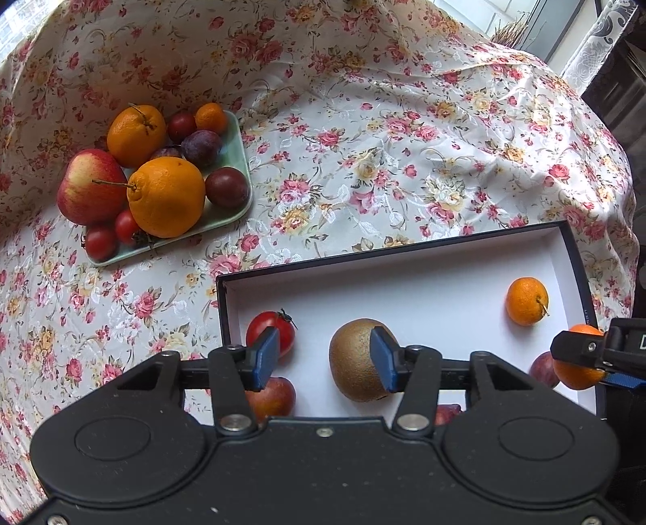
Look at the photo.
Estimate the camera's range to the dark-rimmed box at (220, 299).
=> 190 mm.
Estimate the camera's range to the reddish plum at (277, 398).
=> 179 mm.
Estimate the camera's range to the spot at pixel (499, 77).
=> 299 mm.
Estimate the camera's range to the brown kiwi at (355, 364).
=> 179 mm.
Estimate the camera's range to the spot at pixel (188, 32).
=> 199 mm.
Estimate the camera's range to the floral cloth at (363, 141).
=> 283 mm.
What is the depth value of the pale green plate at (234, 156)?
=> 270 mm.
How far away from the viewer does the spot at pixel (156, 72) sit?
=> 219 mm.
